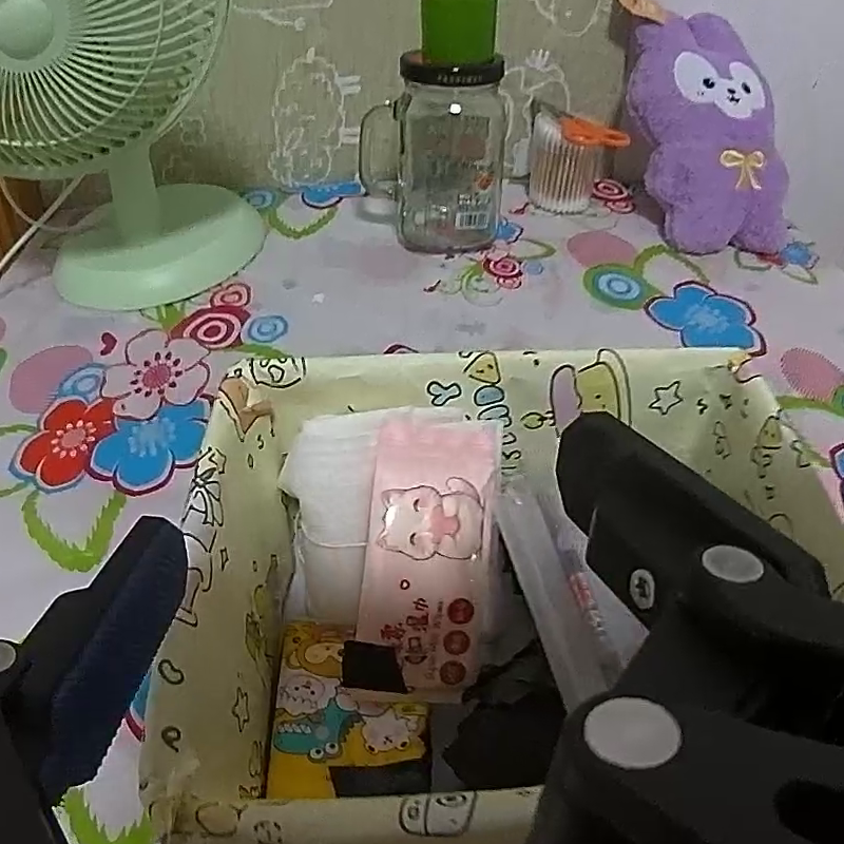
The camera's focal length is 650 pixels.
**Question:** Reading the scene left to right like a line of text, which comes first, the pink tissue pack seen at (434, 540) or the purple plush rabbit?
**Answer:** the pink tissue pack

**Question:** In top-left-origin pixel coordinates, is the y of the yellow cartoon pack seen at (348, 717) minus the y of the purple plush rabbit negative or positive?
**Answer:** positive

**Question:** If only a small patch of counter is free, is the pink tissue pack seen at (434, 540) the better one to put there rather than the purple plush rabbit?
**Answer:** yes

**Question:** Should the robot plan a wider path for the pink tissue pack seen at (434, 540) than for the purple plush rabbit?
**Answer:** no

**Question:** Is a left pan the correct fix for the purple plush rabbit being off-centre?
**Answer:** no

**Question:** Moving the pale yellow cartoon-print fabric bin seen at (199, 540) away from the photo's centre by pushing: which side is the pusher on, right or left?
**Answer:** right

